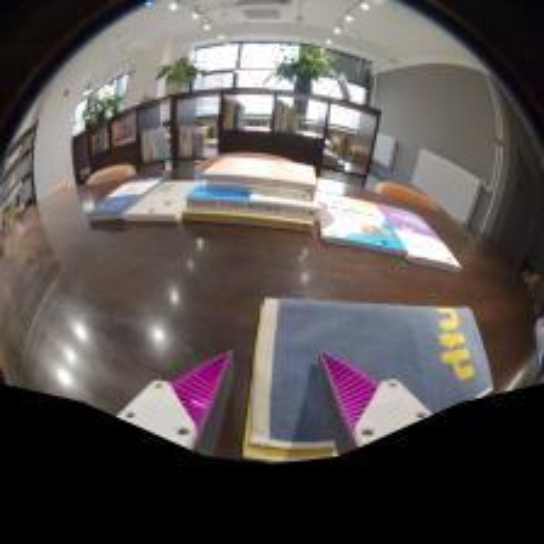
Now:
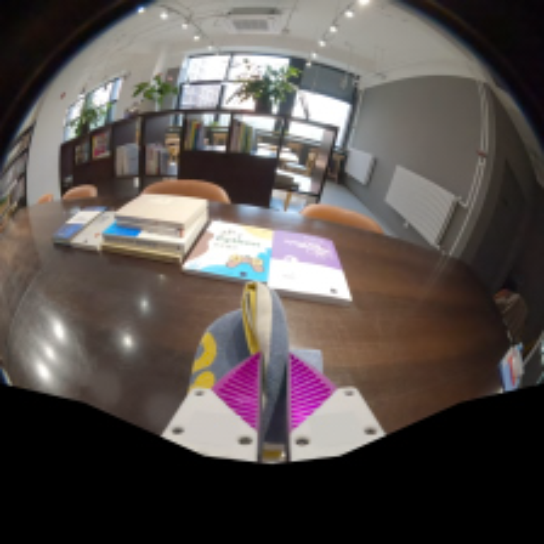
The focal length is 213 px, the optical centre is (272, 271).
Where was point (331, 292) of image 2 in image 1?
[448, 260]
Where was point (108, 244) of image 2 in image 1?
[195, 210]
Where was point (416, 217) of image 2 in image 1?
[444, 199]
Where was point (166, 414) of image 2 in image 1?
hidden
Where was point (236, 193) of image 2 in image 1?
hidden
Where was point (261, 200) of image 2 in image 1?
hidden
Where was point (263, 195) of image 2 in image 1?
hidden
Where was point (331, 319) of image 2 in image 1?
[455, 284]
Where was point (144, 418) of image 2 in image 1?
hidden
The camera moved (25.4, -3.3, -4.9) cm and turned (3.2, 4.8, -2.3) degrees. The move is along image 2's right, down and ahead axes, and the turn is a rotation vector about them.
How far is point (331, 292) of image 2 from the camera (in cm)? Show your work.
In image 1: (448, 260)
Lens distortion: too large to triangulate
Depth by eye ~ 44.8 cm
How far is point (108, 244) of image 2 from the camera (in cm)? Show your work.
In image 1: (195, 210)
Lens distortion: too large to triangulate
Depth by eye ~ 42.6 cm
